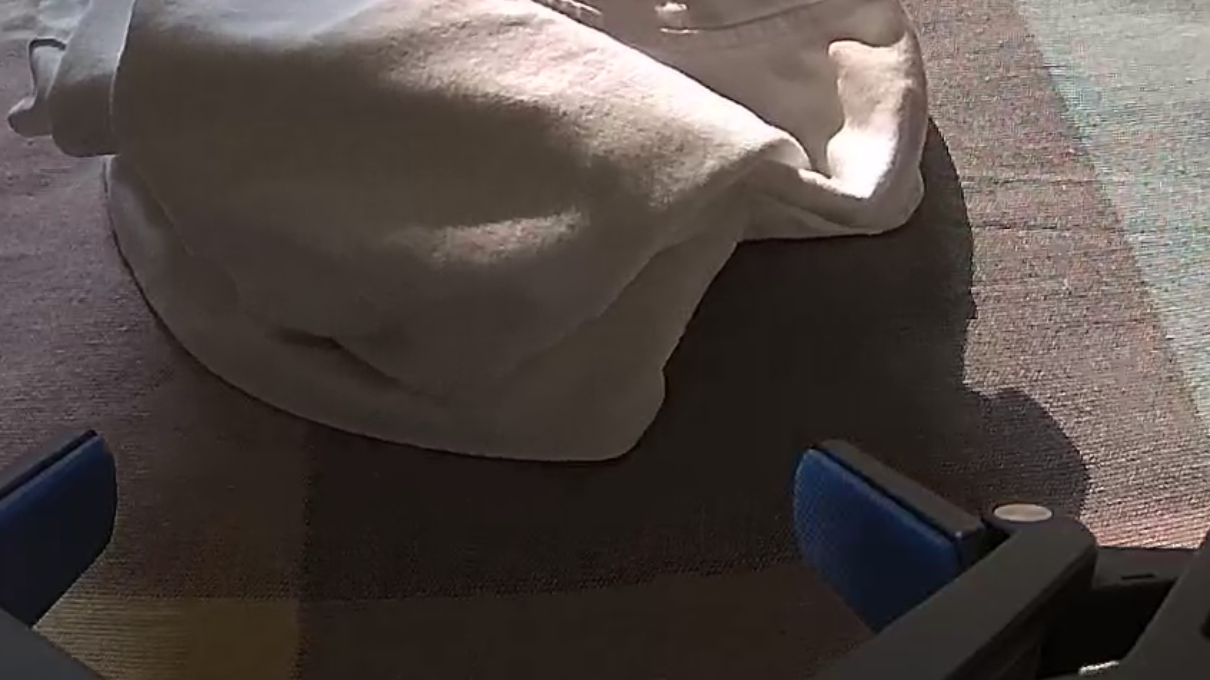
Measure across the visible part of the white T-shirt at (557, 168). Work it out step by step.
Real size: about 23.8 cm
Endpoints: (30, 51), (847, 233)
Size in the image = sqrt((847 - 30)^2 + (233 - 51)^2) = 837 px
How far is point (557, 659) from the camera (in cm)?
22.0
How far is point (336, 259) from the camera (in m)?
0.233
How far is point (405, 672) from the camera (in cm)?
22.2
